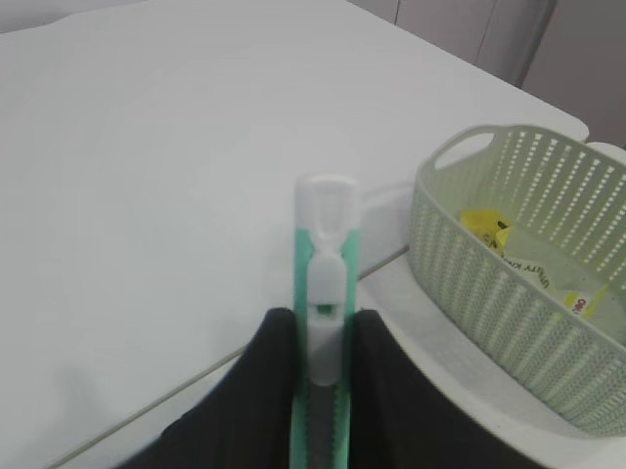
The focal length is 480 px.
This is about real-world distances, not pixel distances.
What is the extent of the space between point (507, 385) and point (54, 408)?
0.286 m

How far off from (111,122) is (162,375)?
0.312m

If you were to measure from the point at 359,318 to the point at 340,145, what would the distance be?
41.6 cm

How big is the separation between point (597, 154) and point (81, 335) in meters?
0.391

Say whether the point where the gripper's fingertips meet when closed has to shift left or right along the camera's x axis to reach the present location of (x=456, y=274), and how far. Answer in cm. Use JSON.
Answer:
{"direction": "right", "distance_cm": 9.1}

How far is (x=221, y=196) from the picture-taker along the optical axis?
1.445 feet

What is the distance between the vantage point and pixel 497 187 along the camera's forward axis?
0.416m

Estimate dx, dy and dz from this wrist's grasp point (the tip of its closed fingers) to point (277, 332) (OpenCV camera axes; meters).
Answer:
(-0.010, -0.007, -0.017)

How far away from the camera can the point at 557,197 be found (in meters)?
0.395

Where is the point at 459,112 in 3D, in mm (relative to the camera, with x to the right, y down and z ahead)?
(175, -127, 582)

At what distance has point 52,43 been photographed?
63.6 centimetres

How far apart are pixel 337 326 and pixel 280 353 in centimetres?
1.7

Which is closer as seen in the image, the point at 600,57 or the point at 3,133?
the point at 3,133

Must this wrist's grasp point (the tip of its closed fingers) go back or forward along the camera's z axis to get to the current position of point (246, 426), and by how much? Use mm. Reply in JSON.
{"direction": "back", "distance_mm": 49}

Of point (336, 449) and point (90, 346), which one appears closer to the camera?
point (336, 449)

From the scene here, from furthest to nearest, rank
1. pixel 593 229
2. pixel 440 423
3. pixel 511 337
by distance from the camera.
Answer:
pixel 593 229 → pixel 511 337 → pixel 440 423

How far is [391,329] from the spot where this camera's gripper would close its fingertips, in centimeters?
23.9

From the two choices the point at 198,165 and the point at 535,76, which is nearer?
the point at 198,165

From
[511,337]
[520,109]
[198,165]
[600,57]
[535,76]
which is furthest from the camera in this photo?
[535,76]

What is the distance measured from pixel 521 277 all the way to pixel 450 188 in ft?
0.418

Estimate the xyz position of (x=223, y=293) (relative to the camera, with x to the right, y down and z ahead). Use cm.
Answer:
(-6.8, 5.6, 36.1)

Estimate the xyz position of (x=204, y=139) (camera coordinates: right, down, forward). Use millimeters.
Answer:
(-114, -83, 505)

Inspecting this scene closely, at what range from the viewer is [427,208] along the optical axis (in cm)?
31.9

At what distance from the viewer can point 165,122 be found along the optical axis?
0.522 meters

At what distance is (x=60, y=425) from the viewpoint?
0.929ft

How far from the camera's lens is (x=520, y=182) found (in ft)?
1.342

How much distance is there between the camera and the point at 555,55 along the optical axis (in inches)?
53.47
